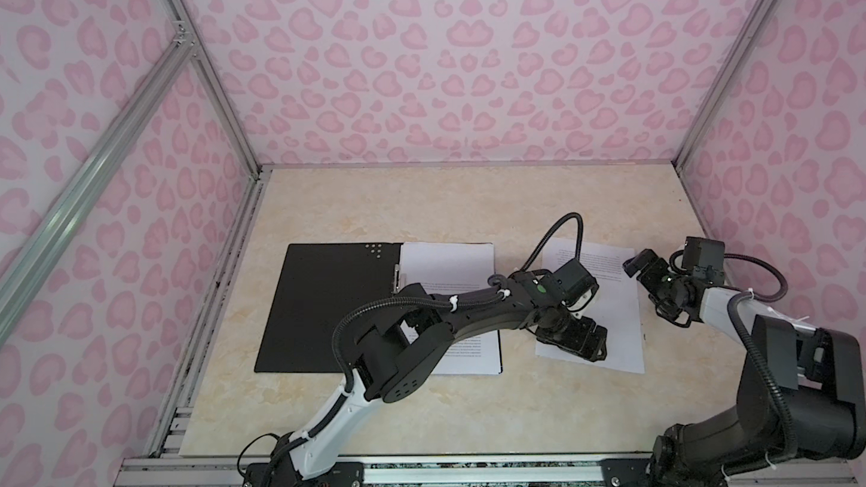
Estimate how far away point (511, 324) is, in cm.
66.0
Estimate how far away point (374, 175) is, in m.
1.220
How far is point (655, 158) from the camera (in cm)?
126.9
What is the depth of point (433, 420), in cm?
82.1
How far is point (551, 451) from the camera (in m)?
0.788
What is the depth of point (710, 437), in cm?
58.7
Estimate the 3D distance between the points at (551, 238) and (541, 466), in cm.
40.0
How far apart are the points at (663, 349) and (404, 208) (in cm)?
65.5
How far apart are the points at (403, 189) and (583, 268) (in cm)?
58.0
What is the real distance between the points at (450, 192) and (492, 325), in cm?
59.0
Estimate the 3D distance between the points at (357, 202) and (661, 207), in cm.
78.0
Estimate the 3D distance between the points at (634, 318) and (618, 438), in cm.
23.9
